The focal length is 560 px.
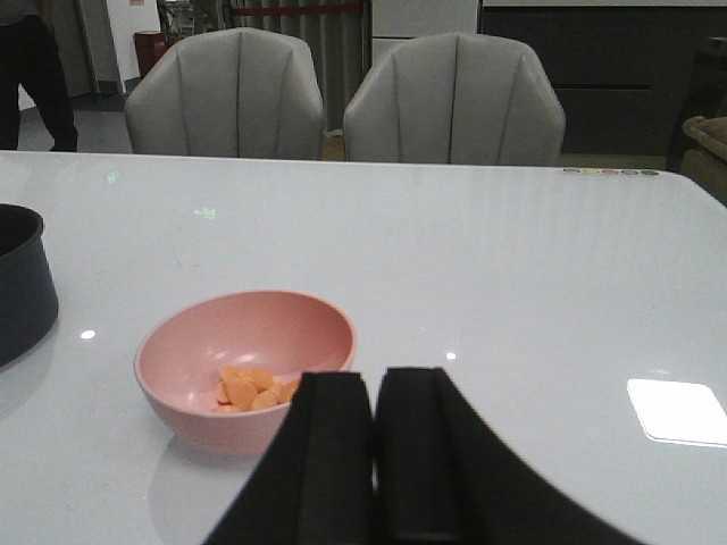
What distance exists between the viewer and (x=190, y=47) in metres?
1.373

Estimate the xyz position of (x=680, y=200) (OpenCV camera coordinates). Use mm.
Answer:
(419, -77, 738)

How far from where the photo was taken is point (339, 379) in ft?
0.341

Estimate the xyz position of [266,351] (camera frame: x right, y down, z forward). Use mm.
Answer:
(-69, 67, 409)

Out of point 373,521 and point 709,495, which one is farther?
point 709,495

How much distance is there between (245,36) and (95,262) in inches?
38.79

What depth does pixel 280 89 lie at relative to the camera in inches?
52.63

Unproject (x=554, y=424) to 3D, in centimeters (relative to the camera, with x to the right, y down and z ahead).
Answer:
(12.7, 10.7, 36.7)

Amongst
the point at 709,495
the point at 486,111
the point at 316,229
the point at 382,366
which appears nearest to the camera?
the point at 709,495

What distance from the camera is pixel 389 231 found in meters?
0.657

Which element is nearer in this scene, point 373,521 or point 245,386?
point 373,521

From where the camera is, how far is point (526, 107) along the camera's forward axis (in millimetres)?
1201

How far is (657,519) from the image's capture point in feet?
0.989

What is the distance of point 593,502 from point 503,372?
11.7 cm

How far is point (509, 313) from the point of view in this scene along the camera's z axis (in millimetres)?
489

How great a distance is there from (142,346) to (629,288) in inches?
16.89

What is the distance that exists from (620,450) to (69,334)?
419mm

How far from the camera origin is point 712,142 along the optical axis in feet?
4.647

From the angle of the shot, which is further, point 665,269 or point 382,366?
point 665,269

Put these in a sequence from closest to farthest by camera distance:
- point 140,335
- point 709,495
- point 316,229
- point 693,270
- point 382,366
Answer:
point 709,495 → point 382,366 → point 140,335 → point 693,270 → point 316,229

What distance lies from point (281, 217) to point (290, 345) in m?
0.318

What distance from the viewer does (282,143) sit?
1.354m

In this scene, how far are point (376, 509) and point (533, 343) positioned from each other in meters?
0.395
